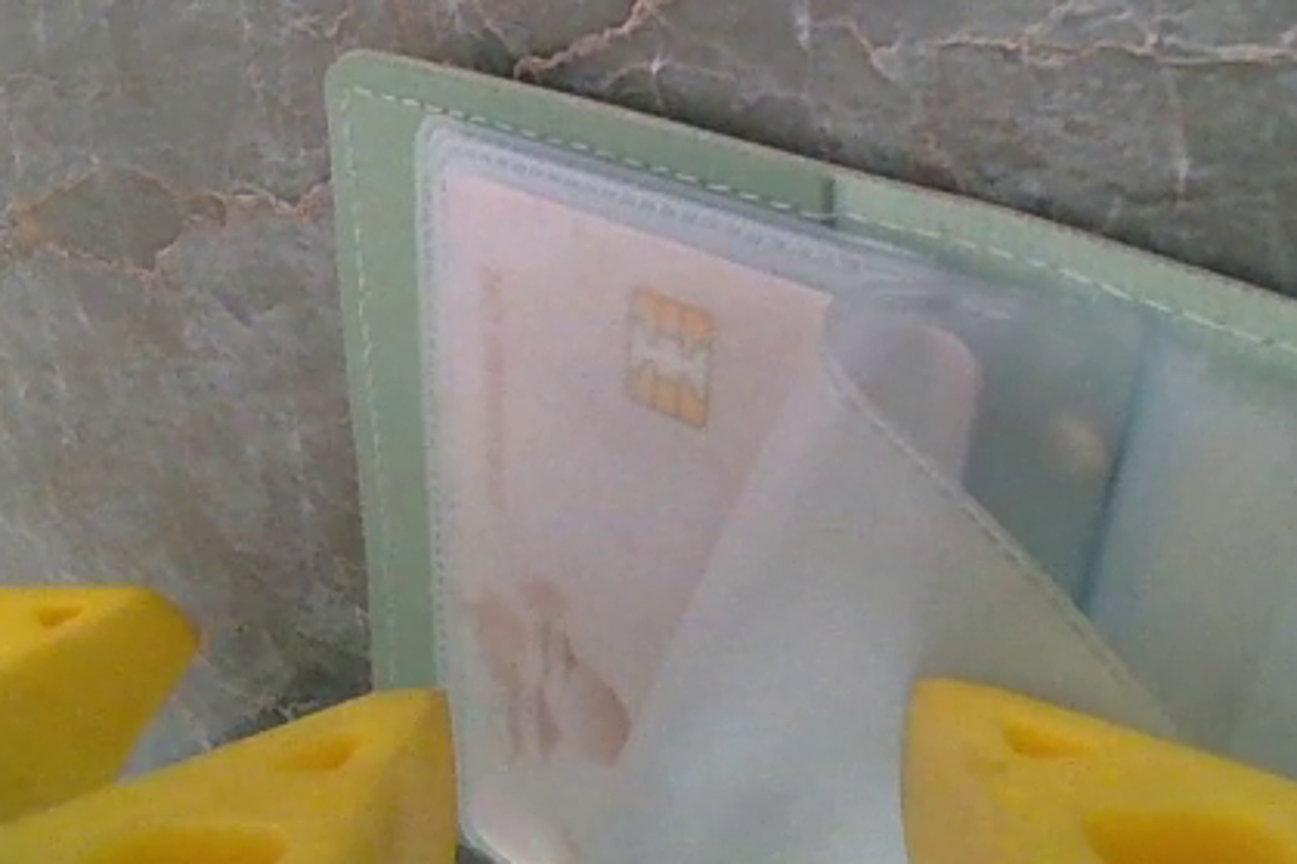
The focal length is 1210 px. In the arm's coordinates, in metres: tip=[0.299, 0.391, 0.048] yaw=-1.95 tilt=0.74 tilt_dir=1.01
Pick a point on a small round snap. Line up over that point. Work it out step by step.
Small round snap: pixel (1075, 450)
Going straight down, the gripper lands at: (755, 675)
Error right in the picture ≈ 0.020 m
Error up in the picture ≈ 0.023 m
Picture right, in the arm's axes = (cos(yaw), sin(yaw)) = (cos(-1.95), sin(-1.95)) = (-0.370, -0.929)
Picture up, in the arm's axes = (-sin(yaw), cos(yaw)) = (0.929, -0.370)
Move = error right × picture right + error up × picture up = 0.020 × (-0.370, -0.929) + 0.023 × (0.929, -0.370) = (0.014, -0.027) m
Target = tip + move = (0.299, 0.391) + (0.014, -0.027) = (0.313, 0.364) m
Length of the move = √(0.014² + (-0.027)²) = 0.030 m
Lined up before moving (within 0.02 m)? 0.030 ≥ 0.02, so no
